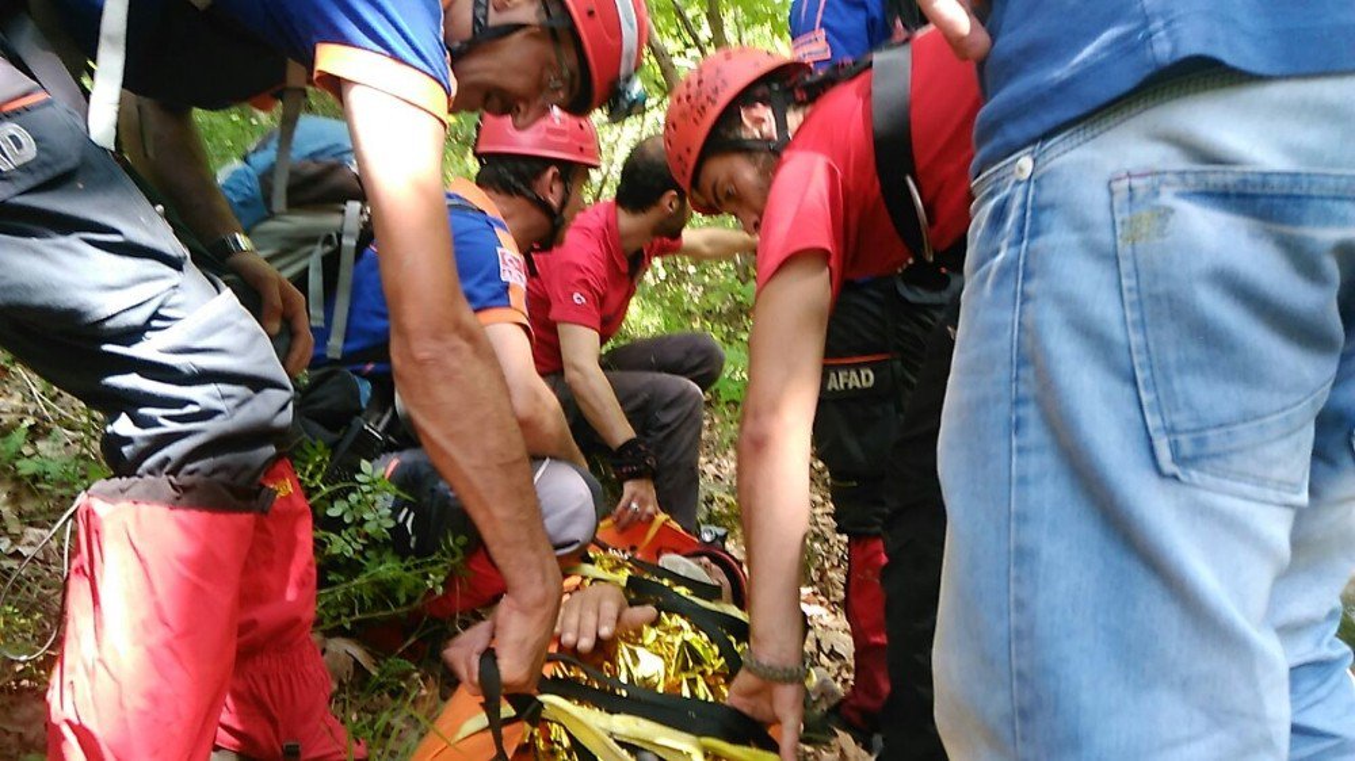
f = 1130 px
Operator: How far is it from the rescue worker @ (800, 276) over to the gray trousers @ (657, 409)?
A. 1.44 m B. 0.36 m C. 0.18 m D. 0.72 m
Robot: A. 1.44 m
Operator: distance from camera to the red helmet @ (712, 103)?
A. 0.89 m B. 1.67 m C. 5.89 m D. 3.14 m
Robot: B. 1.67 m
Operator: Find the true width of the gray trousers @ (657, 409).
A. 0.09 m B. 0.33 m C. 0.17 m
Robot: B. 0.33 m
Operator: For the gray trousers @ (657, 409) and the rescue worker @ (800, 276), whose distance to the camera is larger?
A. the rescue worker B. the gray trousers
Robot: B. the gray trousers
